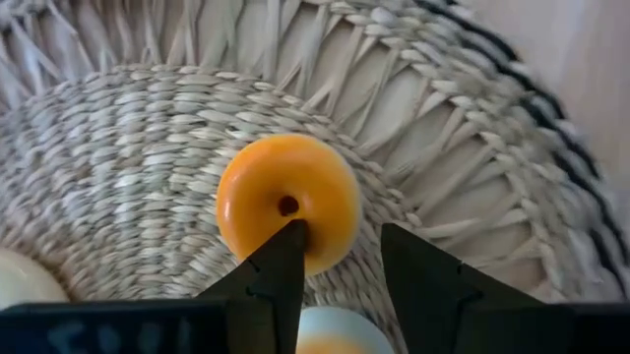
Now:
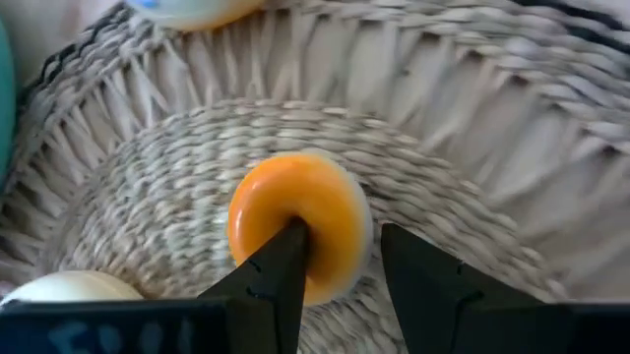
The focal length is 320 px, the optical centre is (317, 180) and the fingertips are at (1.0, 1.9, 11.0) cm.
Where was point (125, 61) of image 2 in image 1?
[4, 24]
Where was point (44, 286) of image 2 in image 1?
out of view
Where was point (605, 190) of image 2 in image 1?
[446, 135]
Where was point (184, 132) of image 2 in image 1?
[78, 98]
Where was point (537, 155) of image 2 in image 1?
[397, 110]
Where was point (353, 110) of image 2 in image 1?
[244, 74]
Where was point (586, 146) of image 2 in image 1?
[431, 99]
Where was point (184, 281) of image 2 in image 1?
[88, 247]
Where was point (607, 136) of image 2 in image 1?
[445, 91]
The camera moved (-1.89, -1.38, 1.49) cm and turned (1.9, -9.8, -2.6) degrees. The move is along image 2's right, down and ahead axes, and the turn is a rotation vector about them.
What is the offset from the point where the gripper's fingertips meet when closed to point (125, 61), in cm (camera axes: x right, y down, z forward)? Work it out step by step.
Match in image 1: (4, 24)
Lens distortion: small
With the camera's turn undone = (4, 24) rotated by (-1.9, 9.8, 2.6) degrees = (106, 45)
Disparity in x = 106 − 125 = -19 px
Pixels from centre = 106 − 317 = -211 px
Depth = (focal length × move right − pixels from centre × move ahead) / disparity = (320 × (-1.89) − (-211) × 1.49) / (-19) = (-604.8 − (-314.39)) / (-19) = -290.41 / (-19) = 15.3 cm
Right of the camera ≈ -9.3 cm
Down from the camera ≈ -5.8 cm
From the fingertips = (right, down, depth) − fingertips = (-9.3, -5.8, 15.3) − (1.0, 1.9, 11.0) = (-10.3, -7.7, 4.3) cm
Between the fingers? no
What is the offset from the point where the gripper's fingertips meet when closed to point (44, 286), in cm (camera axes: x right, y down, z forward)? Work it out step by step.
Match in image 1: out of view, so can't triangulate
Estimated depth ≈ 14.2 cm
Right of the camera ≈ -12.3 cm
Down from the camera ≈ 4.8 cm
From the fingertips = (right, down, depth) − fingertips = (-12.3, 4.8, 14.2) − (1.0, 1.9, 11.0) = (-13.3, 2.9, 3.2) cm
Between the fingers? no
